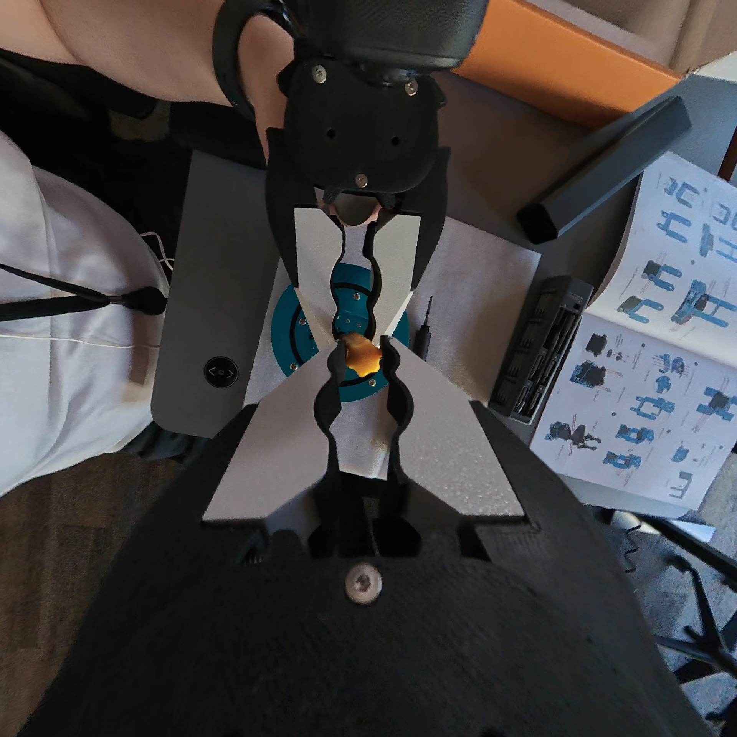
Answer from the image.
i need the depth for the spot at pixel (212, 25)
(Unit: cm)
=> 20.0
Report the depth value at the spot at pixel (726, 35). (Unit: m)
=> 0.248
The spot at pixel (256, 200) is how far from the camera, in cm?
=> 30.9
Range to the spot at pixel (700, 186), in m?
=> 0.375
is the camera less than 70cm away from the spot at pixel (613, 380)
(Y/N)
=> Y
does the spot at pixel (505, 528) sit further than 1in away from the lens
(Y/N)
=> Y
